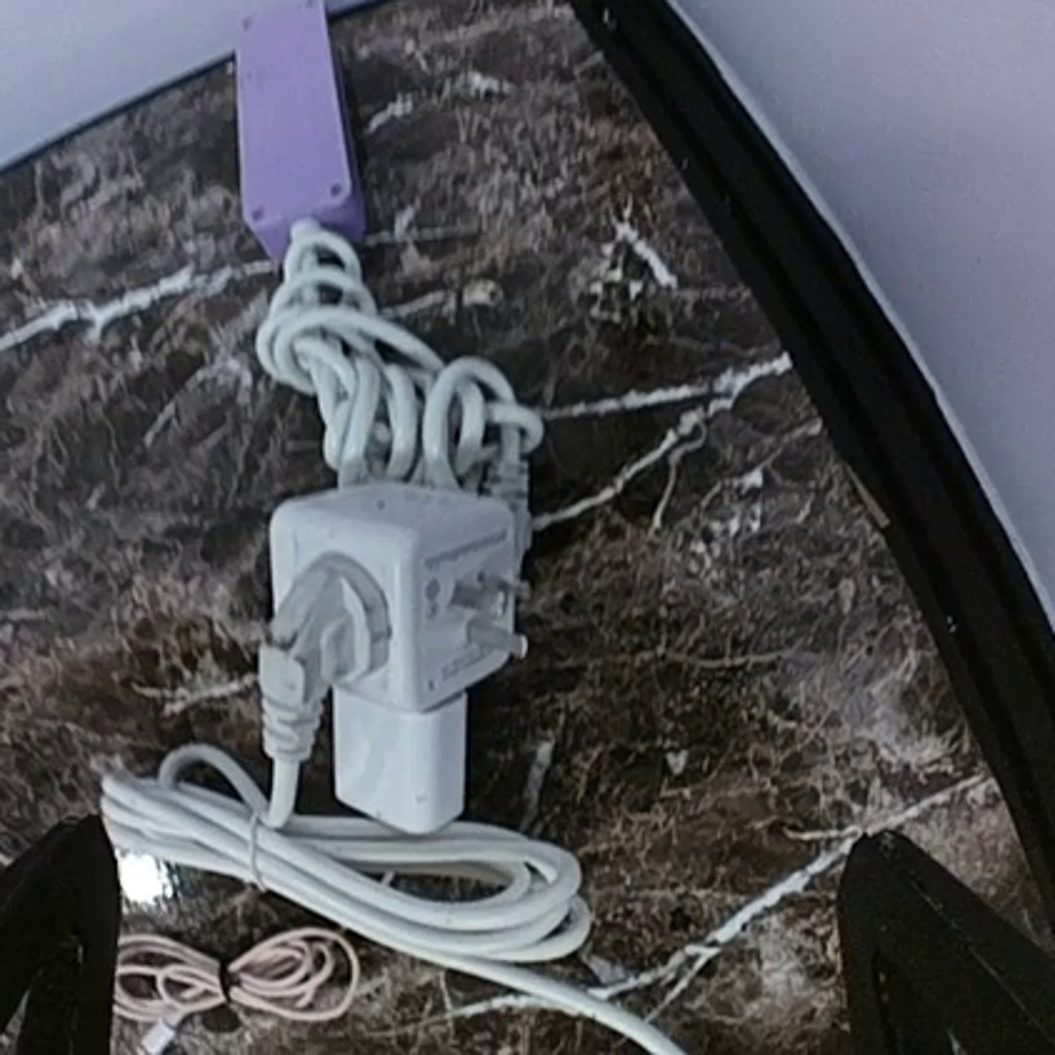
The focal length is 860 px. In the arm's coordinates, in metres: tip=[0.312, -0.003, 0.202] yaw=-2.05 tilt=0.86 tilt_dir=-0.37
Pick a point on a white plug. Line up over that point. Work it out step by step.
White plug: pixel (436, 548)
Spot straight below the gripper: (581, 836)
Offset right in the image: about -0.036 m
Offset up in the image: about 0.082 m
Image right, in the arm's axes = (cos(yaw), sin(yaw)) = (cos(-2.05), sin(-2.05)) = (-0.461, -0.887)
Image up, in the arm's axes = (-sin(yaw), cos(yaw)) = (0.887, -0.461)
Move = offset right * image right + offset up * image up = -0.036 * (-0.461, -0.887) + 0.082 * (0.887, -0.461) = (0.089, -0.006) m
Goal = tip + move = (0.312, -0.003) + (0.089, -0.006) = (0.401, -0.009) m
Length of the move = sqrt(0.089^2 + (-0.006)^2) = 0.089 m
Lined up to begin with (within 0.02 m)? 0.089 >= 0.02, so no
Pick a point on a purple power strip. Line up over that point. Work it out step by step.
Purple power strip: pixel (296, 156)
Spot straight below the gripper: (581, 836)
Offset right in the image: about -0.116 m
Offset up in the image: about 0.278 m
Image right, in the arm's axes = (cos(yaw), sin(yaw)) = (cos(-2.05), sin(-2.05)) = (-0.461, -0.887)
Image up, in the arm's axes = (-sin(yaw), cos(yaw)) = (0.887, -0.461)
Move = offset right * image right + offset up * image up = -0.116 * (-0.461, -0.887) + 0.278 * (0.887, -0.461) = (0.300, -0.025) m
Goal = tip + move = (0.312, -0.003) + (0.300, -0.025) = (0.612, -0.028) m
Length of the move = sqrt(0.300^2 + (-0.025)^2) = 0.301 m
Lined up to begin with (within 0.02 m)? 0.301 >= 0.02, so no
